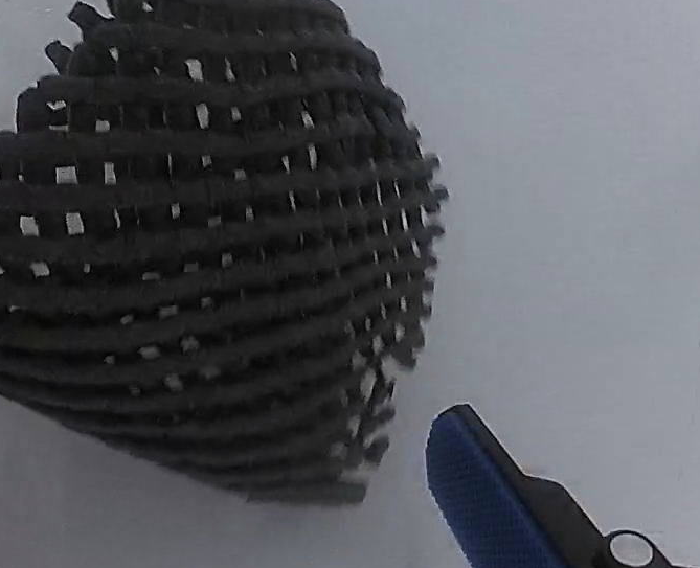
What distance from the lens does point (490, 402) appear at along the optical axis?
7.70 inches

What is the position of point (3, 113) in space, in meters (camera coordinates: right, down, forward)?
(-0.105, -0.053, 0.174)

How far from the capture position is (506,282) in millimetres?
209

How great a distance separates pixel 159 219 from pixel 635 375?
7.13 inches

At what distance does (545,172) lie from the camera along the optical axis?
0.744ft

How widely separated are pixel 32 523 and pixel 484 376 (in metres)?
0.137

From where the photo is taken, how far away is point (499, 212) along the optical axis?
21.5 centimetres

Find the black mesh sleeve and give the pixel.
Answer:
(193,233)

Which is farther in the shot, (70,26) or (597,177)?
(597,177)

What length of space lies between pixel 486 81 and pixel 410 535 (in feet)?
0.518

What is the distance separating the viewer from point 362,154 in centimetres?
13.4

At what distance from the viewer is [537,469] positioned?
0.638 feet

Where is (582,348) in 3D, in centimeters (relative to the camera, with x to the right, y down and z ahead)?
(8.1, 2.2, 21.1)

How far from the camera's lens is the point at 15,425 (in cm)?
15.2

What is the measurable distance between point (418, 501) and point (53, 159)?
137 mm

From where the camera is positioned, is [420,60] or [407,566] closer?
[407,566]

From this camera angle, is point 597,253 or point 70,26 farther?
point 597,253

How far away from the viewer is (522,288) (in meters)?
0.210
